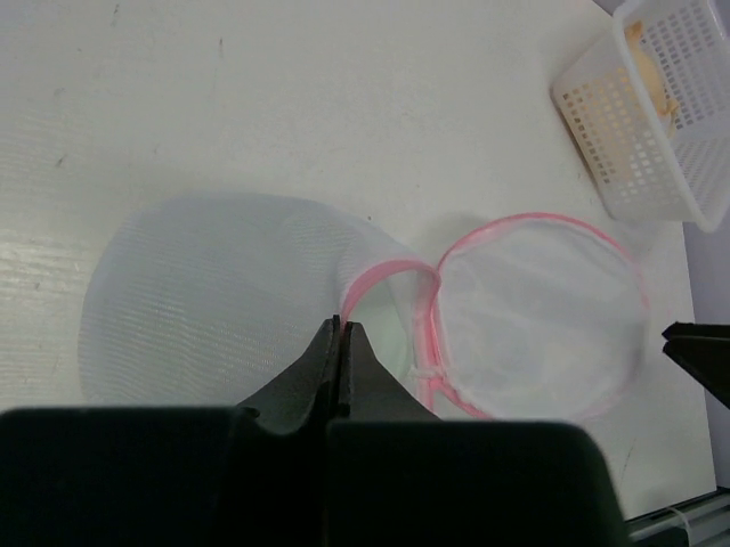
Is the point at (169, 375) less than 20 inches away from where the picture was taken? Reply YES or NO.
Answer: YES
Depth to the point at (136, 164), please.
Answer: 10.5 inches
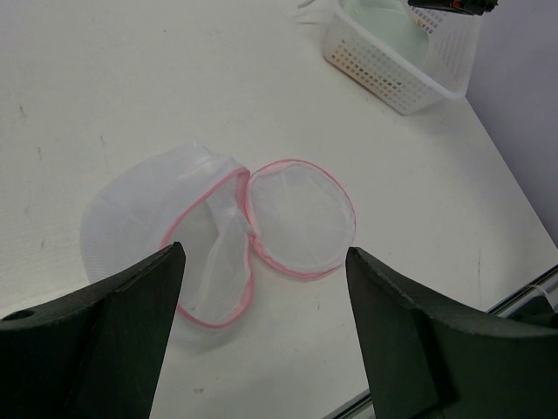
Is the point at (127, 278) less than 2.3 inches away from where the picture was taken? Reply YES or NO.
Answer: NO
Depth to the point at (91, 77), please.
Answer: 16.7 inches
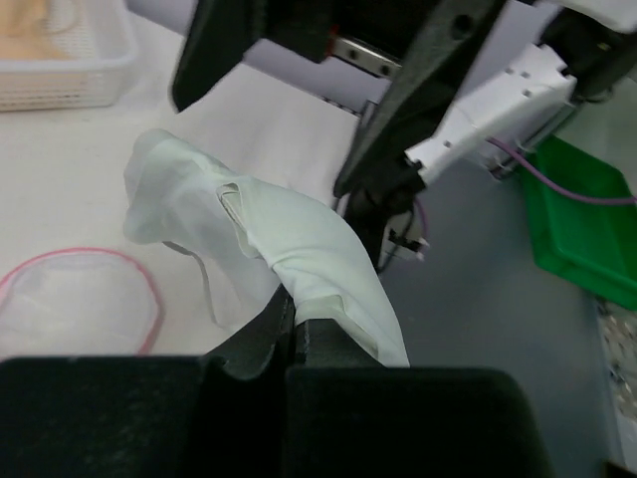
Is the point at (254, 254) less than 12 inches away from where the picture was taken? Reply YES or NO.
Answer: YES
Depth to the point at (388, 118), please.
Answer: 6.1 inches
